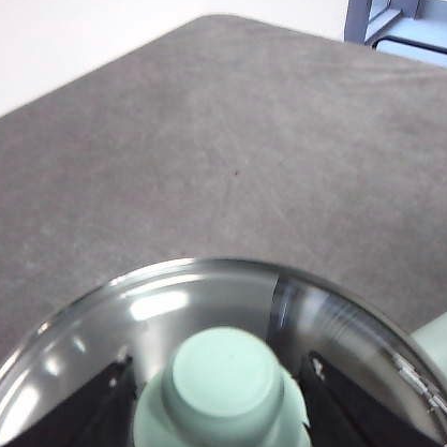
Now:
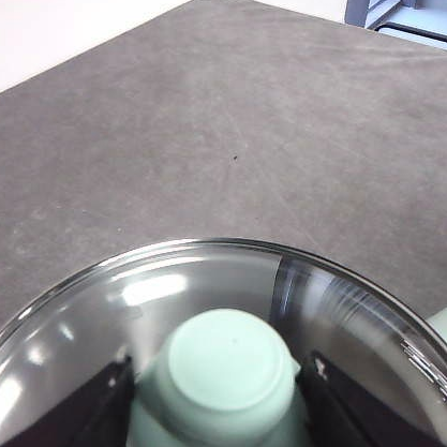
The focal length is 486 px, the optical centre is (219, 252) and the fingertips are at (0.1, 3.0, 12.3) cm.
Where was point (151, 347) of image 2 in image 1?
[157, 358]
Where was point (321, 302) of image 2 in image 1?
[315, 318]
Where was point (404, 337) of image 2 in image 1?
[393, 351]
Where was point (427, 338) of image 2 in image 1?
[412, 353]
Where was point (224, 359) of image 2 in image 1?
[222, 373]
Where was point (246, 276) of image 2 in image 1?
[245, 293]
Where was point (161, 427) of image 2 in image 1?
[167, 431]
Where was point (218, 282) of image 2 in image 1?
[218, 299]
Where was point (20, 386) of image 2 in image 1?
[37, 395]
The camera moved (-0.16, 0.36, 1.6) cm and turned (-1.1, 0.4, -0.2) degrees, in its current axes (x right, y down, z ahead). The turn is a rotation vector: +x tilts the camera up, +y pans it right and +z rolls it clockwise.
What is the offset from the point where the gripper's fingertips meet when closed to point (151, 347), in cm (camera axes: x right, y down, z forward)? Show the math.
Match in image 1: (157, 358)
Lens distortion: small
With the camera's turn undone = (157, 358) rotated by (1.1, -0.4, 0.2) degrees = (153, 348)
Parallax in x = 153 - 151 = 2 px, too small to triangulate
Depth by eye: about 17.6 cm
Right of the camera = (x - centre x) * depth / focal length = (151 - 219) * 17.6 / 486 = -2.5 cm
Down from the camera = (y - centre y) * depth / focal length = (347 - 252) * 17.6 / 486 = 3.4 cm
Offset = (right, down, depth) - fingertips = (-2.5, 3.4, 17.6) - (0.1, 3.0, 12.3) = (-2.6, 0.4, 5.3) cm
If I closed now, would that point be between the fingertips? no
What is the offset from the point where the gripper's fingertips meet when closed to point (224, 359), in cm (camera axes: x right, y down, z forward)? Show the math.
Match in image 1: (222, 373)
Lens distortion: small
With the camera's turn undone = (222, 373) rotated by (1.1, -0.4, 0.2) degrees = (218, 363)
Parallax in x = 218 - 224 = -6 px, too small to triangulate
Depth by eye: about 10.4 cm
Right of the camera = (x - centre x) * depth / focal length = (224 - 219) * 10.4 / 486 = 0.1 cm
Down from the camera = (y - centre y) * depth / focal length = (359 - 252) * 10.4 / 486 = 2.3 cm
Offset = (right, down, depth) - fingertips = (0.1, 2.3, 10.4) - (0.1, 3.0, 12.3) = (0.0, -0.7, -1.9) cm
If I closed now, would that point be between the fingertips? maybe
